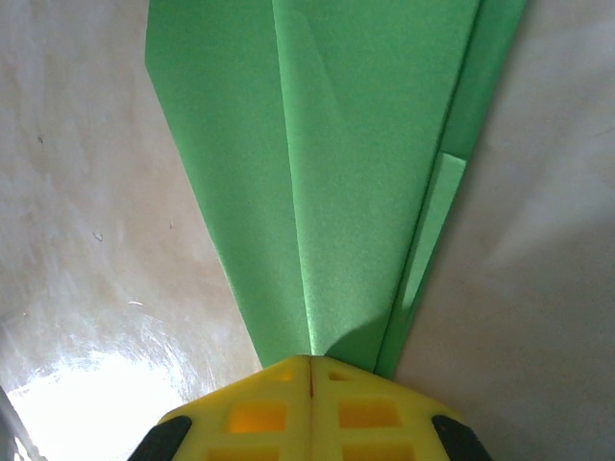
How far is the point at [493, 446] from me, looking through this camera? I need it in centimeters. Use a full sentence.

The point at [493, 446] sits 7.2 cm from the camera.

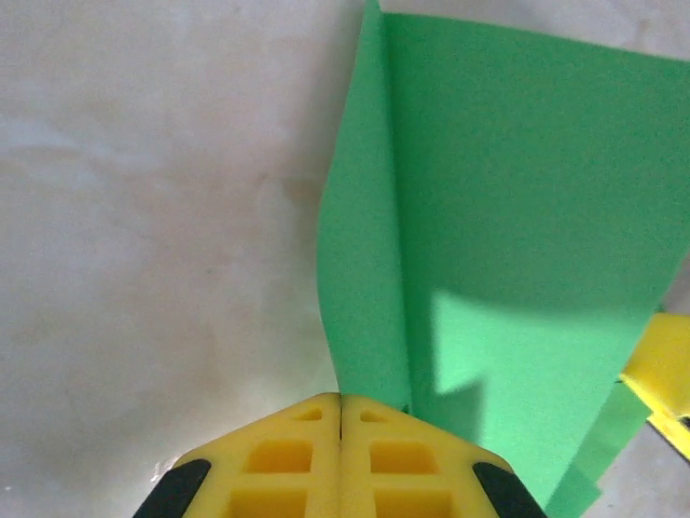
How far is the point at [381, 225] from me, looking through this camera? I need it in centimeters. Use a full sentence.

The point at [381, 225] sits 10.7 cm from the camera.

